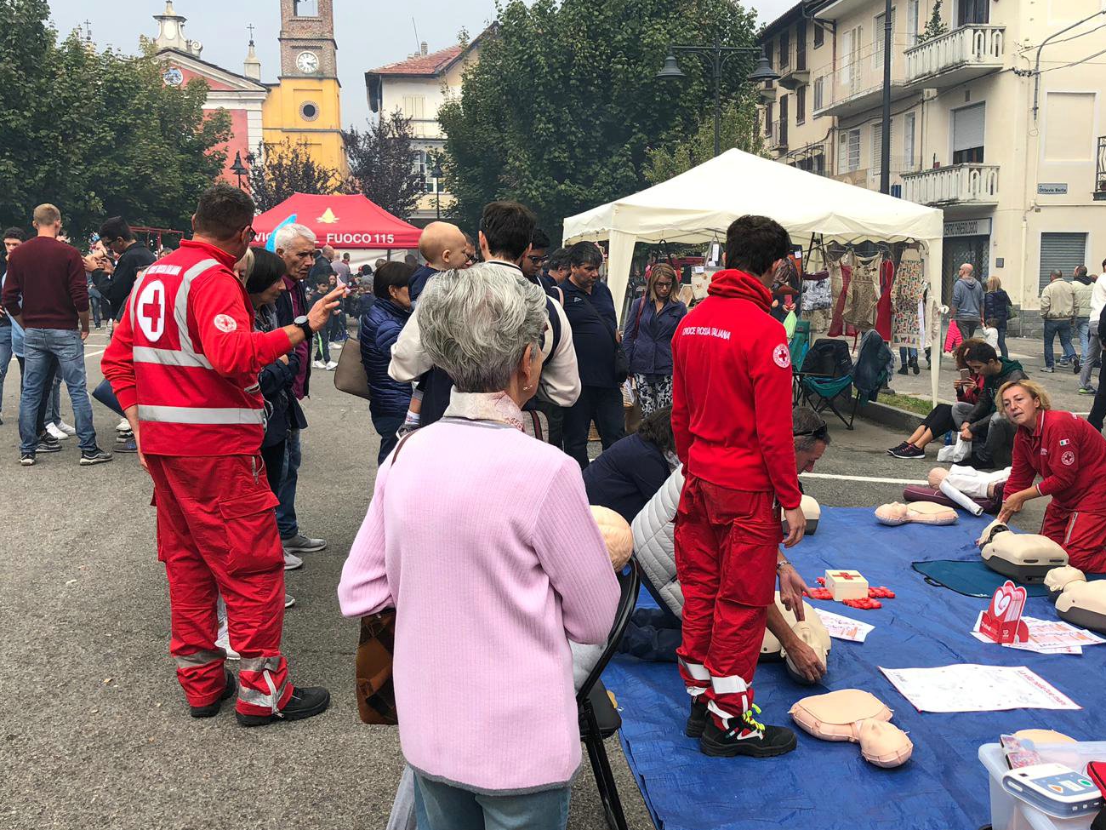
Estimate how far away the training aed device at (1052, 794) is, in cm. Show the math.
Opposite edges: (1012, 769), (1095, 810)
Real size ≈ 22.7 cm
Size in pixels = √((1095 − 1012)² + (810 − 769)²) = 93 px
Focal length ≈ 960 px
Distance = focal length × real size ÷ size in pixels = 960 × 22.7 ÷ 93 = 234.3 cm
